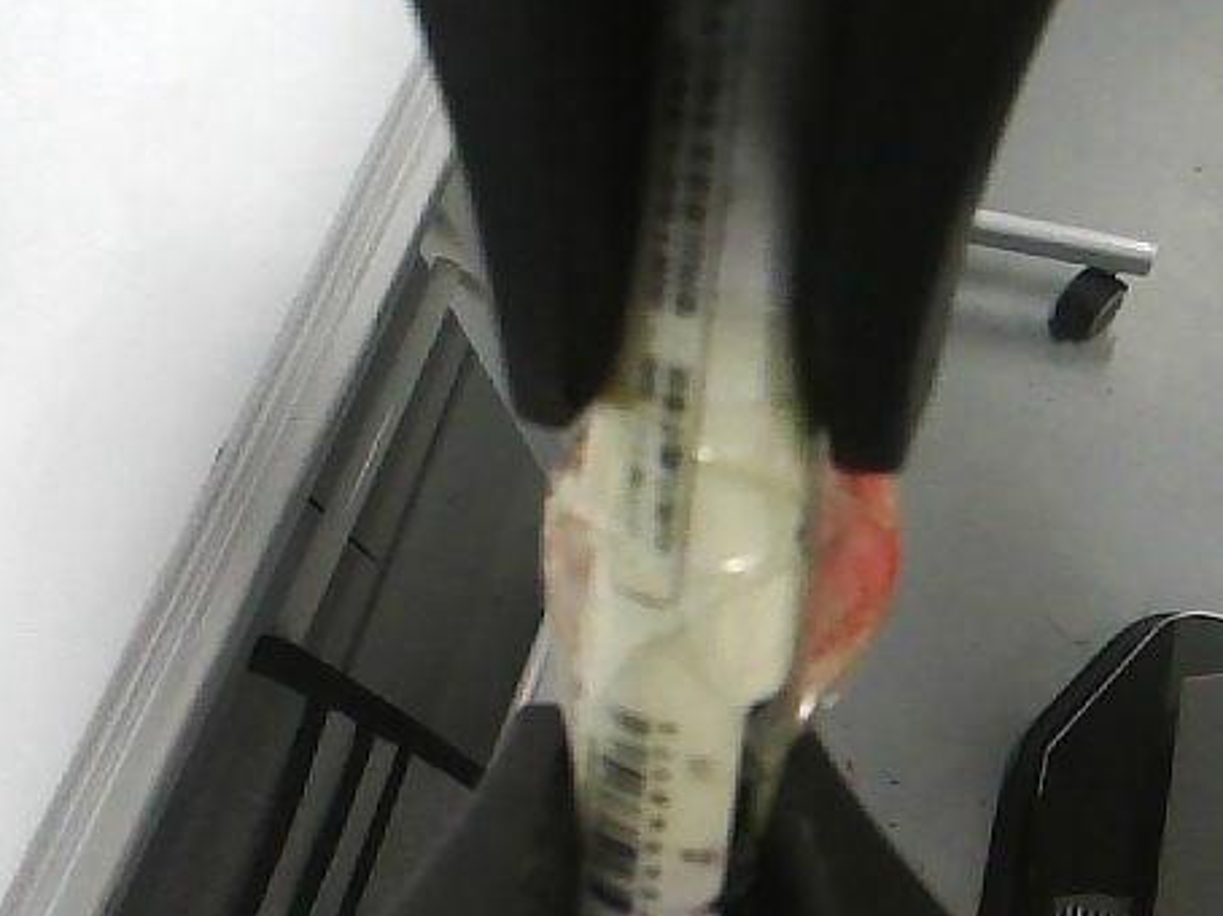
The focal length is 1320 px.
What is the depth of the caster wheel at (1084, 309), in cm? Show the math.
Physical size ≈ 6.7 cm
Endpoints: (1067, 342), (1104, 273)
Apparent size = √((1104 − 1067)² + (342 − 273)²) = 78 px
Distance from the camera = focal length × physical size / apparent size = 1320 × 6.7 / 78 = 113.4 cm
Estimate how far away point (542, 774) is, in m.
0.10
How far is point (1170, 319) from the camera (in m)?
1.18
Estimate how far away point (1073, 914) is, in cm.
82.3
